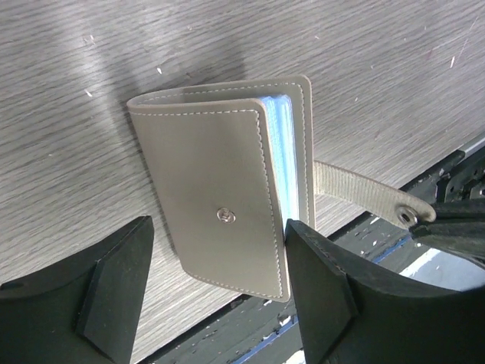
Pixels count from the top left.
<question>Left or right: where is the credit cards seen at (284, 153) relative to the jaws?</question>
<answer>right</answer>
<question>Along the approach axis, how far is the credit cards seen at (284, 153) ahead of the jaws, in centimeters?</question>
<answer>1.6</answer>
<question>Determine if the end effector, advanced 3 cm along its pointing direction, would still be short of the card holder seen at (213, 184).</question>
<answer>No.</answer>
